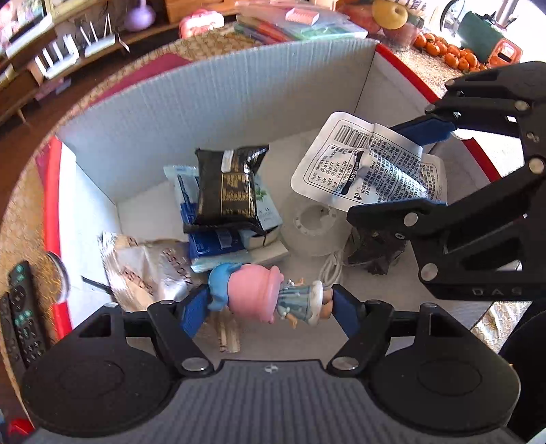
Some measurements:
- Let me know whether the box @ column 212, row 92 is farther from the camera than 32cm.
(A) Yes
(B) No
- (B) No
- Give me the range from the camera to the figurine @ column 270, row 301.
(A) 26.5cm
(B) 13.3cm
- (B) 13.3cm
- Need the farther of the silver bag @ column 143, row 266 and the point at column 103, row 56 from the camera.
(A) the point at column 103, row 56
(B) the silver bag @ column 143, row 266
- (A) the point at column 103, row 56
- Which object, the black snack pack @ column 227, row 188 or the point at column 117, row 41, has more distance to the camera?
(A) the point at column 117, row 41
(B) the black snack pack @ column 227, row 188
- (A) the point at column 117, row 41
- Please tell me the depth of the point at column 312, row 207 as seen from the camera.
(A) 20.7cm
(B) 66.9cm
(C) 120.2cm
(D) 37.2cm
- (A) 20.7cm
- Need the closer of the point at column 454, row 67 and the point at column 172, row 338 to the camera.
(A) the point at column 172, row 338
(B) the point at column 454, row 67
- (A) the point at column 172, row 338
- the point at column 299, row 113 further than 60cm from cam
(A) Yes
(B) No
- (B) No
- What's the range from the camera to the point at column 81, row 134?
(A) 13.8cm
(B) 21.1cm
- (A) 13.8cm
